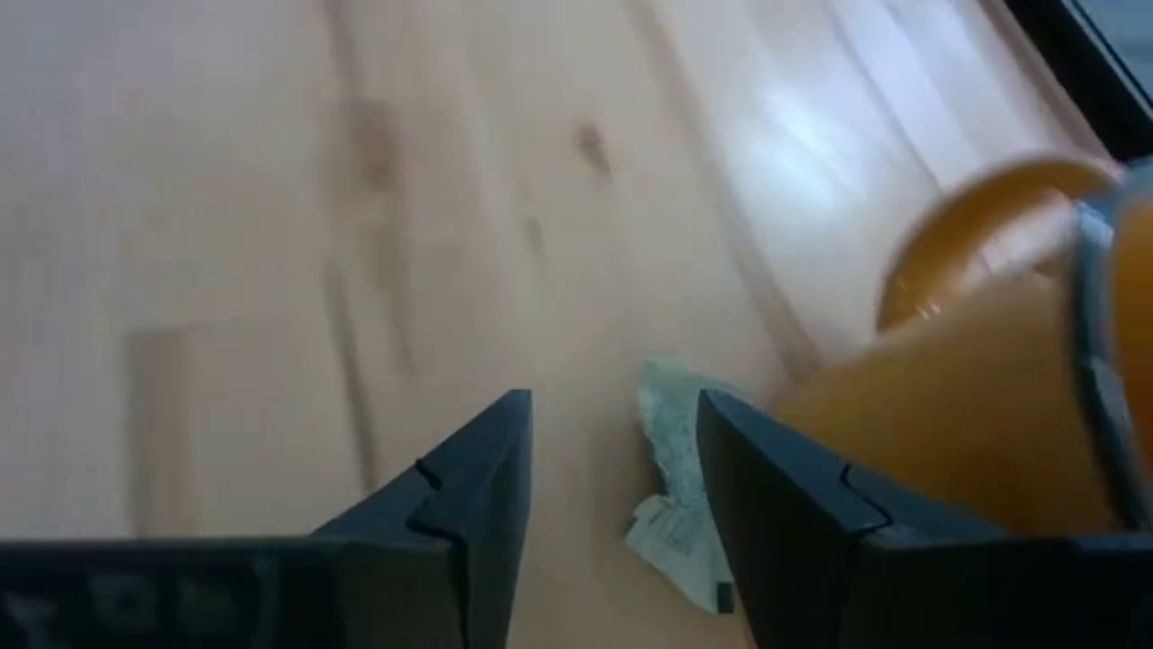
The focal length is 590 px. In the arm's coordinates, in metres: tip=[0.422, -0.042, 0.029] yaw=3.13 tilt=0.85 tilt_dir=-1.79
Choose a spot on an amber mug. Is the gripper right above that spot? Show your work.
Amber mug: pixel (973, 397)
Where the gripper would land: (577, 471)
Offset right in the picture ≈ 0.052 m
Offset up in the picture ≈ 0.001 m
Picture right, in the arm's axes = (cos(yaw), sin(yaw)) = (cos(3.13), sin(3.13)) = (-1.000, 0.012)
Picture up, in the arm's axes = (-sin(yaw), cos(yaw)) = (-0.012, -1.000)
Move = offset right × picture right + offset up × picture up = 0.052 × (-1.000, 0.012) + 0.001 × (-0.012, -1.000) = (-0.052, 0.000) m
Goal = tip + move = (0.422, -0.042) + (-0.052, 0.000) = (0.370, -0.042) m
Length of the move = √((-0.052)² + 0.000²) = 0.052 m
Lined up (within 0.02 m)? 0.052 ≥ 0.02, so no
